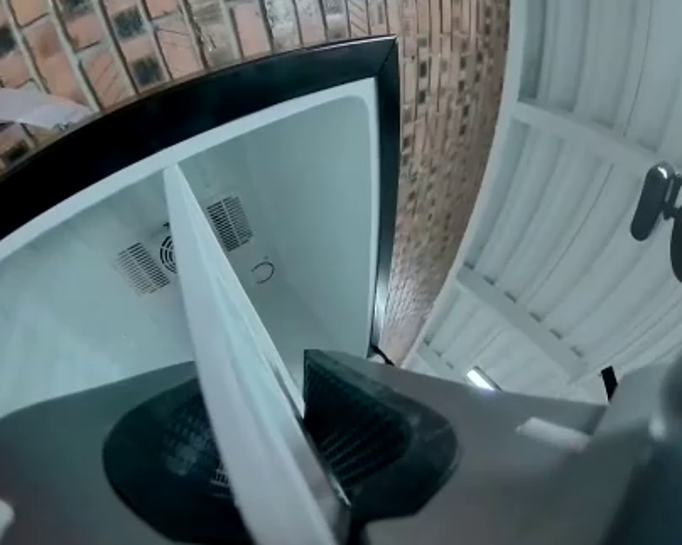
Input: Guess how far the spot at (135, 230) is from the lens. (in millimetres) Just the number.
Output: 252
Input: Pick the farther one: the spot at (140, 211) or the spot at (500, 285).
Output: spot at (500, 285)
Input: Is the distance from the camera to the spot at (436, 232) smaller than the distance from the camera to the spot at (262, 41)?
Output: No.
Input: Depth to the spot at (387, 24), please. (in millimetres) Just the number.
Output: 431
Input: What's the distance from my viewpoint to the spot at (411, 122)? (in millimetres) Just the number.
Output: 681
